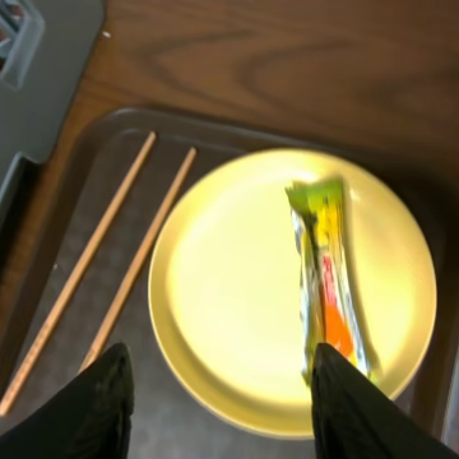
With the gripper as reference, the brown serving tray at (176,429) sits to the left.
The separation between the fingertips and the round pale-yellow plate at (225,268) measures 203mm.
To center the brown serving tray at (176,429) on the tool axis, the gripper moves 28mm to the left and 171mm down.
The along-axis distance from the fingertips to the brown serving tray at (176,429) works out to 128mm.
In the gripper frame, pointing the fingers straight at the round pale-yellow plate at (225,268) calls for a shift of 5mm to the right and 79mm down.
